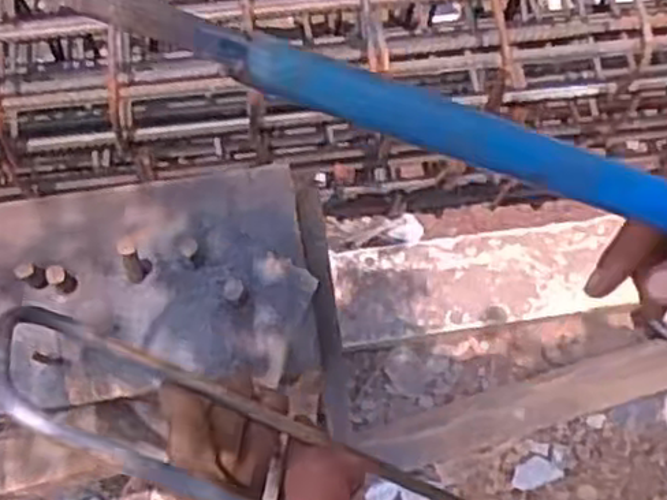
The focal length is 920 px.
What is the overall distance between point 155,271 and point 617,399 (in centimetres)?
89.8

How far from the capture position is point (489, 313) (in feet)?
4.051

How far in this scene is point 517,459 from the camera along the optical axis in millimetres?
1225

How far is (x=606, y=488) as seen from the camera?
3.988 ft

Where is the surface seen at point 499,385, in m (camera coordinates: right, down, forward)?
(0.225, 0.184, 1.270)

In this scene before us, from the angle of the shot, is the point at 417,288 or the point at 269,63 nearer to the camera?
the point at 269,63

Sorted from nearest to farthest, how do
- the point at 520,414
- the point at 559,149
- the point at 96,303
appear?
the point at 559,149
the point at 96,303
the point at 520,414

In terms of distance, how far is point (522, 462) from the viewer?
122.3 centimetres

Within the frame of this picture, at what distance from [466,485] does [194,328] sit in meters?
0.789

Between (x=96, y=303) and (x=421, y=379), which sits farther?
(x=421, y=379)

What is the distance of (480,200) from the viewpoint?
49.04 inches

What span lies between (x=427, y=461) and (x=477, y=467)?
0.229 ft

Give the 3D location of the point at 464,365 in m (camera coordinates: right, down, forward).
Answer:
(0.179, 0.158, 1.281)

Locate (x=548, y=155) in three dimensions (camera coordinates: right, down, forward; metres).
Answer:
(0.090, -0.040, 0.390)

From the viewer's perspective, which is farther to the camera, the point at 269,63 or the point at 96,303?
the point at 96,303

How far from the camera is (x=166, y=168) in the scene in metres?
1.015

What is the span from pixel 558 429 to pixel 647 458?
0.395 feet

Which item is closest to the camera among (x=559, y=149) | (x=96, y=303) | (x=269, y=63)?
(x=269, y=63)

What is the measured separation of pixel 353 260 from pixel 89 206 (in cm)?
73.6

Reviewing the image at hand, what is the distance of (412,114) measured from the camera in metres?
0.357

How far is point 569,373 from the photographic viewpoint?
1240mm

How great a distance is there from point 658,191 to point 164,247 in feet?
0.863

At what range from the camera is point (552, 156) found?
0.390 metres
